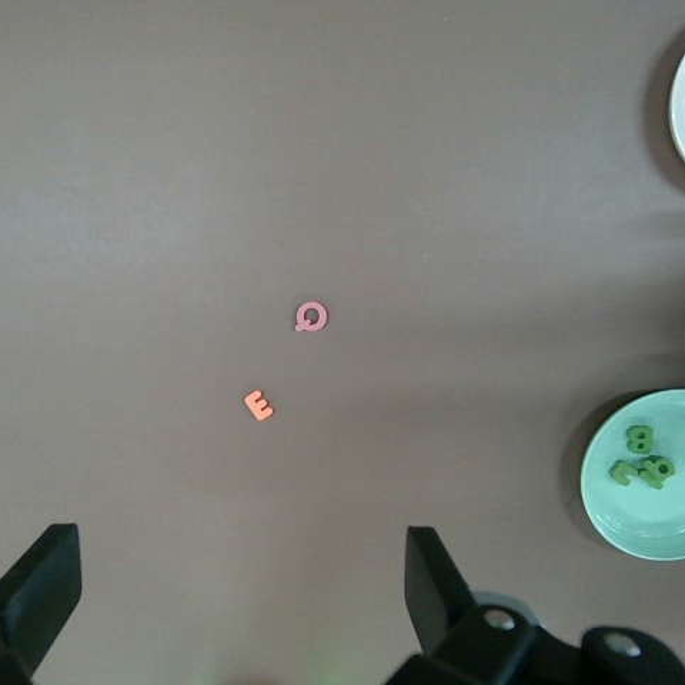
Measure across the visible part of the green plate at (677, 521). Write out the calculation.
True size ≈ 19.3 cm
Opposite edges: (655, 393), (655, 558)
Size in the image = 558 - 393 = 165 px
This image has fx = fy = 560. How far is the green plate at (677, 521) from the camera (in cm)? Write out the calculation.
Depth = focal length · true size / size in the image = 560 · 19.3 / 165 = 65.5 cm
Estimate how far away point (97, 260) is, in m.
0.618
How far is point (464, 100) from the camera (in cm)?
58.0
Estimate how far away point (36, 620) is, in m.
0.124
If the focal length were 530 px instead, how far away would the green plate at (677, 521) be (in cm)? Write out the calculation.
Depth = focal length · true size / size in the image = 530 · 19.3 / 165 = 62.0 cm
